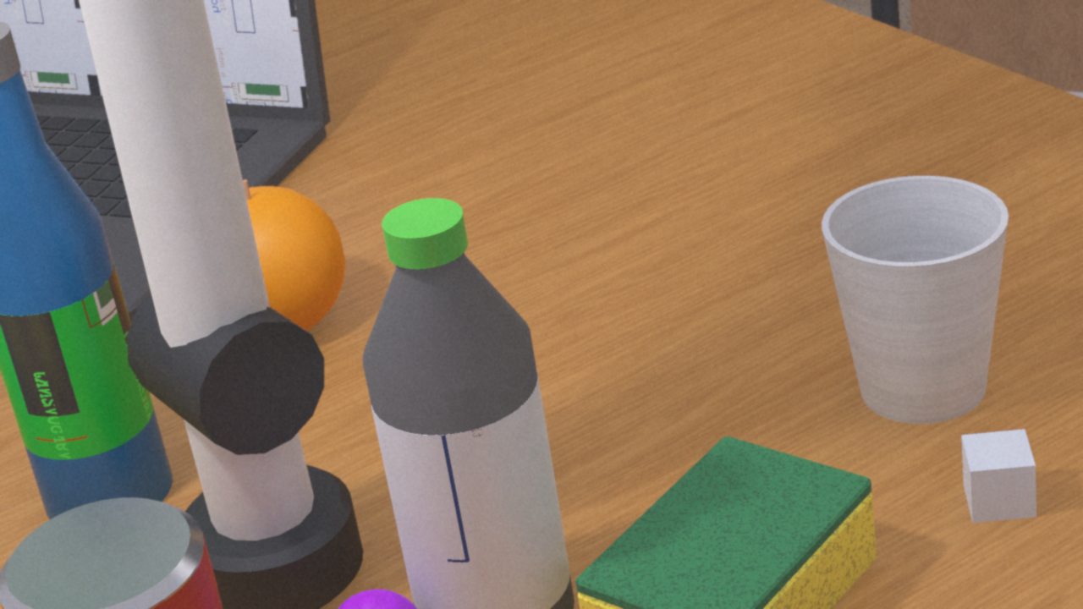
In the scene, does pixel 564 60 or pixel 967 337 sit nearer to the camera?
pixel 967 337

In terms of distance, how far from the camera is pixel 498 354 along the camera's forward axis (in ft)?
2.554

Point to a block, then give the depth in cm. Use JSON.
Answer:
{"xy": [999, 475], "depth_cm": 85.9}

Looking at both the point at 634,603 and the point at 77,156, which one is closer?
the point at 634,603

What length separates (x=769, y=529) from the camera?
0.819 m

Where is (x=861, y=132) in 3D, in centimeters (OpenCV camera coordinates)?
(18.0, -9.7, 118.6)

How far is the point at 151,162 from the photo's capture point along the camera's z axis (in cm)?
78.3

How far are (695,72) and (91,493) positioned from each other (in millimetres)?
505

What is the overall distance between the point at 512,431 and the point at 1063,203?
0.419m

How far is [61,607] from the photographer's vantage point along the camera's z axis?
0.723 metres

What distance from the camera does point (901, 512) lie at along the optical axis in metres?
0.884

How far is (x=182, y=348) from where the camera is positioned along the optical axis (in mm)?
825

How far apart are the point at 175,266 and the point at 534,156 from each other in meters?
0.438

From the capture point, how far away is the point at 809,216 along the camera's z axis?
1.112m

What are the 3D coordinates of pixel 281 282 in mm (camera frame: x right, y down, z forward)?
(-127, -11, 1032)

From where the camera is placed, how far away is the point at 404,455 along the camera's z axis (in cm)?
79.5

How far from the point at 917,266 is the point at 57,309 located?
36.3 centimetres

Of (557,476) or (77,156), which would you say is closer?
(557,476)
